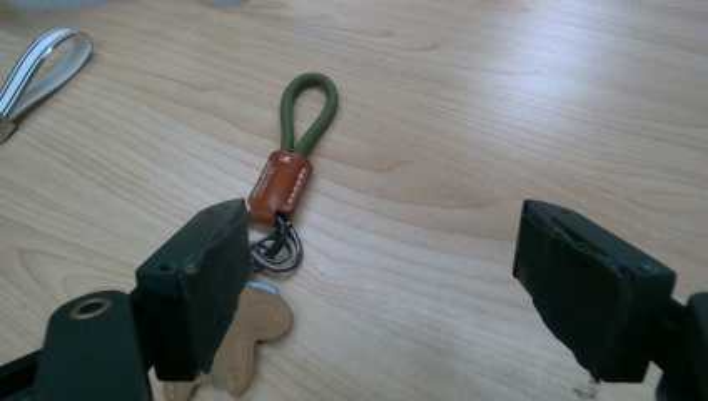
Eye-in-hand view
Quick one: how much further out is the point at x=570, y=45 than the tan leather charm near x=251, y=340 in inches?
~3.5 inches.
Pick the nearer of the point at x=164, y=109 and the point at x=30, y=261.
The point at x=30, y=261.
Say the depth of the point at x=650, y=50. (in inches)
~9.1 inches.
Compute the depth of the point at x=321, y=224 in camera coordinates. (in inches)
~7.0 inches.
